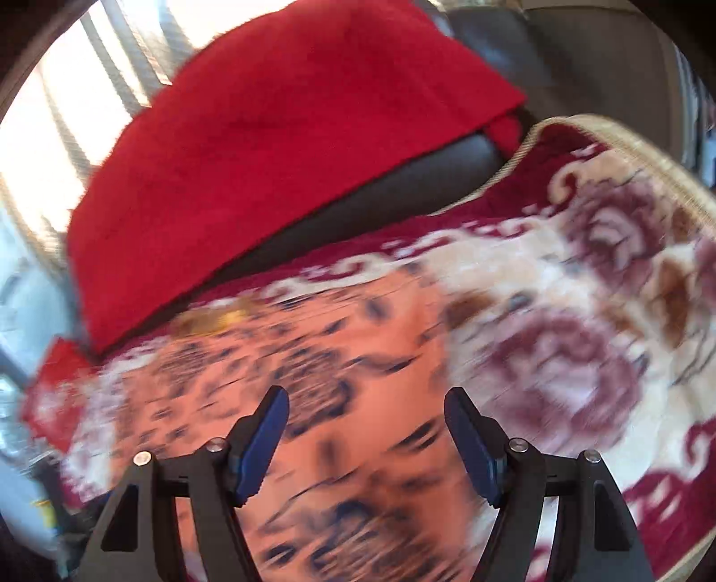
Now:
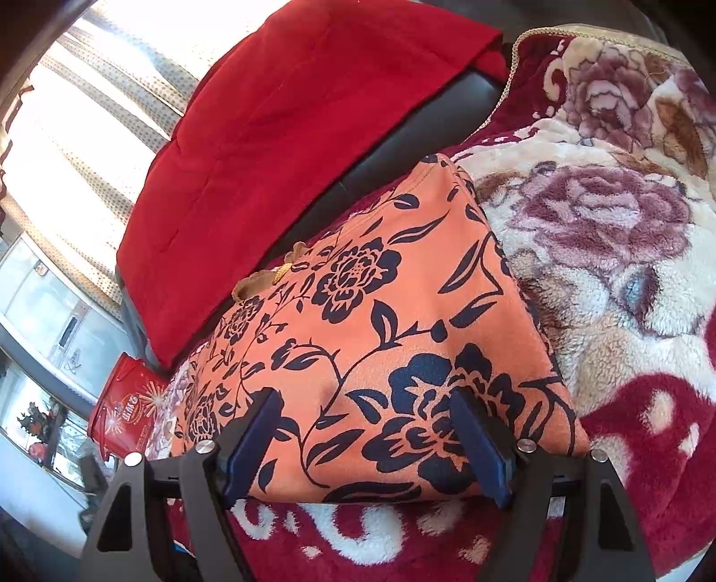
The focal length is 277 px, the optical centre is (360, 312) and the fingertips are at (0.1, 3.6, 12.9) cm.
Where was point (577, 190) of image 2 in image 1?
[545, 352]
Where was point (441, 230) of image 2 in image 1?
[405, 384]
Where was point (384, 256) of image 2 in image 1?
[346, 381]
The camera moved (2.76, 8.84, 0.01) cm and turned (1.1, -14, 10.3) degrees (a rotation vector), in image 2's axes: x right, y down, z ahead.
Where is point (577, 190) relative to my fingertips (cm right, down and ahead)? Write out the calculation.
Same point in image 1: (545, 352)
Lens distortion: too large to triangulate
Depth ~ 13.6 cm
Right of the camera ~ 15.3 cm
Down from the camera ~ -8.6 cm
Offset = (right, down, depth) - fingertips = (15.3, -8.6, 13.6) - (0.1, 3.6, 12.9) = (15.2, -12.2, 0.7) cm
Between the fingers? no
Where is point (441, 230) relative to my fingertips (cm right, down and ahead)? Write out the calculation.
Same point in image 1: (405, 384)
Lens distortion: small
Without the rotation = (405, 384) rotated by (-1.1, 14, -10.3) degrees = (493, 379)
Disparity in y = 379 - 230 = 149 px
Pixels from centre = 379 - 312 = 67 px
Depth = (focal length * move down - pixels from centre * move ahead) / disparity = (277 * 8.84 - 67 * 0.01) / 149 = (2448.68 - 0.67) / 149 = 2448.01 / 149 = 16.4 cm
Right of the camera ~ 5.1 cm
Down from the camera ~ -5.2 cm
Offset = (right, down, depth) - fingertips = (5.1, -5.2, 16.4) - (0.1, 3.6, 12.9) = (5.0, -8.8, 3.5) cm
Between the fingers? no
